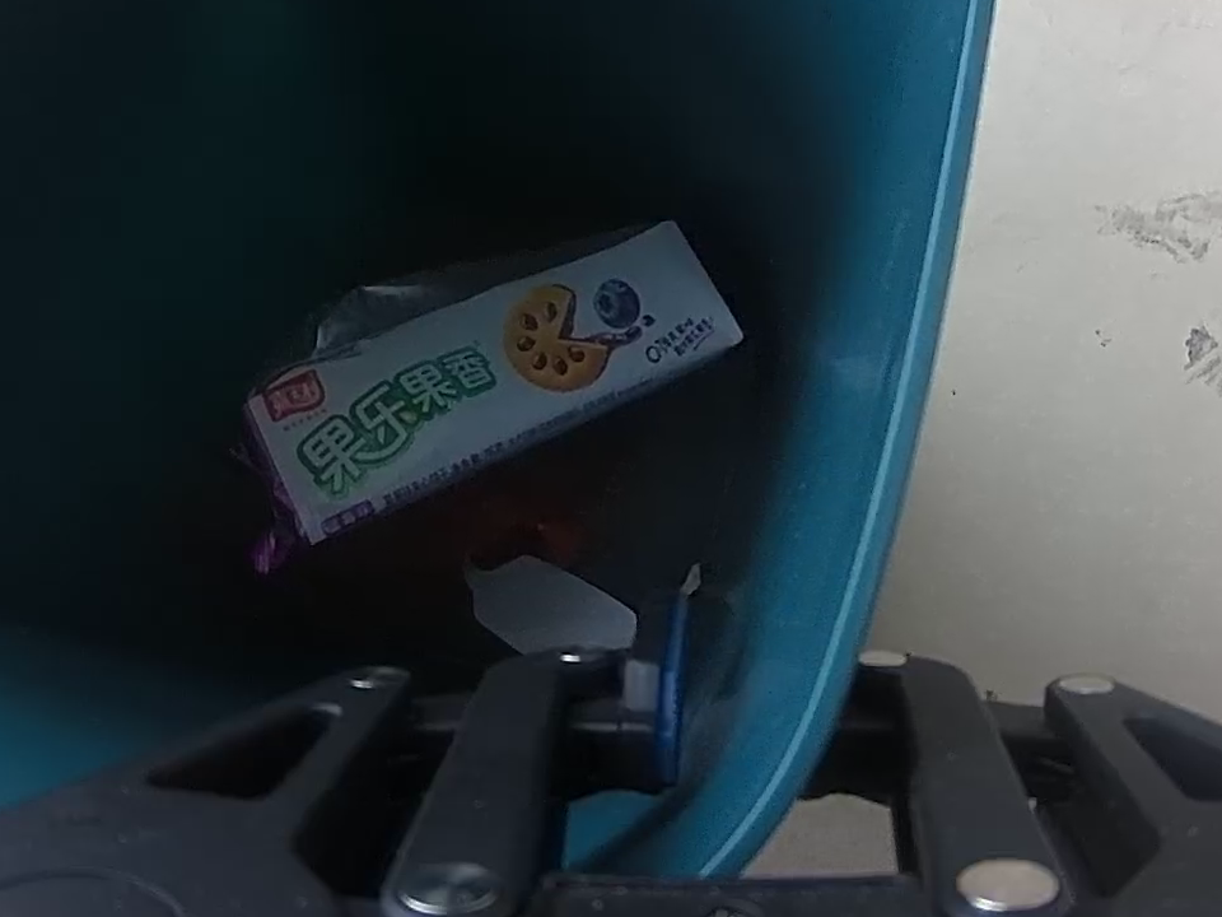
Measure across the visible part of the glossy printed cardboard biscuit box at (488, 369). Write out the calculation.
Physical size ≈ 5.2 cm
Opposite edges: (459, 301), (522, 448)
Size in pixels = √((522 - 459)² + (448 - 301)²) = 160 px
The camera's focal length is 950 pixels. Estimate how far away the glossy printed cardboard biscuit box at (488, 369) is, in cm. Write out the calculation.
Distance = focal length × physical size / size in pixels = 950 × 5.2 / 160 = 30.9 cm
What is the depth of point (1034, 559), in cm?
36.7
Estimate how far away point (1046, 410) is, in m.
0.384
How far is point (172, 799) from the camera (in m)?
0.061
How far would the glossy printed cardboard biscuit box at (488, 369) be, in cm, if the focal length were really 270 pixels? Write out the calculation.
Distance = focal length × physical size / size in pixels = 270 × 5.2 / 160 = 8.8 cm
